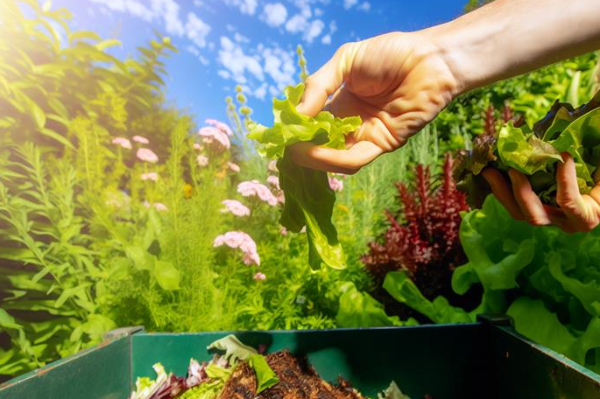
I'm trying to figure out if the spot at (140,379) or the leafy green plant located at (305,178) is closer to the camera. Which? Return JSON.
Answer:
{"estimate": "leafy green plant located at (305,178)"}
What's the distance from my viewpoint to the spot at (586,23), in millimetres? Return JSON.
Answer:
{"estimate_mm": 472}
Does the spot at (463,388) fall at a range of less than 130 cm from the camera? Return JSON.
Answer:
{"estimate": true}
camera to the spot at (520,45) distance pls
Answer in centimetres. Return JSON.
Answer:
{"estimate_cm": 48.4}
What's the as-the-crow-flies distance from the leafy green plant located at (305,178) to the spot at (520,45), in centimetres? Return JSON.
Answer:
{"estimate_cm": 25.5}
